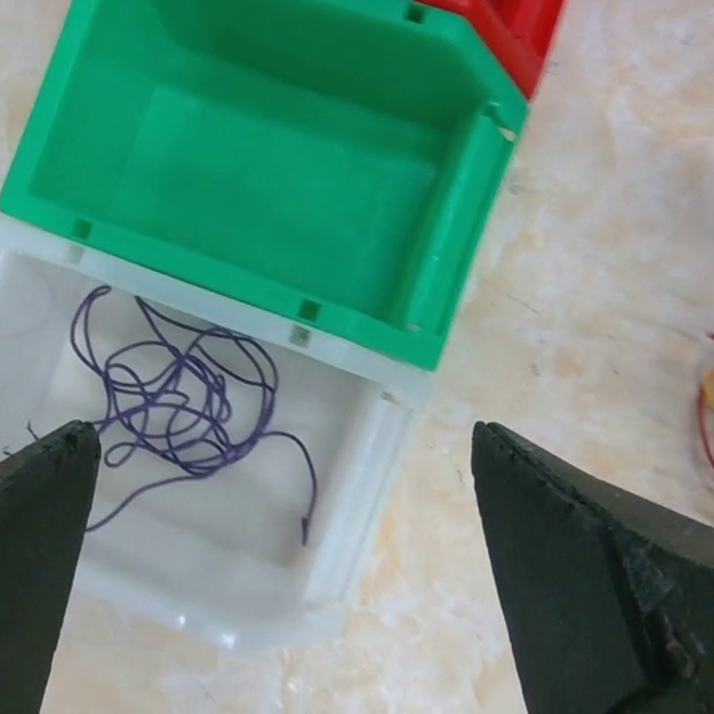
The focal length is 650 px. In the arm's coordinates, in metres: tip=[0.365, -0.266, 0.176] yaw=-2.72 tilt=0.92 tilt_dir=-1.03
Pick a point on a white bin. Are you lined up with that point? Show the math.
White bin: pixel (341, 554)
Where the gripper would land if it went straight down: (333, 411)
Gap right in the image ≈ 0.006 m
Gap up in the image ≈ -0.057 m
Image right, in the arm's axes = (cos(yaw), sin(yaw)) = (cos(-2.72), sin(-2.72)) = (-0.912, -0.409)
Image up, in the arm's axes = (-sin(yaw), cos(yaw)) = (0.409, -0.912)
Move = gap right × image right + gap up × image up = 0.006 × (-0.912, -0.409) + (-0.057) × (0.409, -0.912) = (-0.029, 0.050) m
New position = tip + move = (0.365, -0.266) + (-0.029, 0.050) = (0.336, -0.216) m
Length of the move = √((-0.029)² + 0.050²) = 0.058 m
Lined up (within 0.02 m)? 0.058 ≥ 0.02, so no
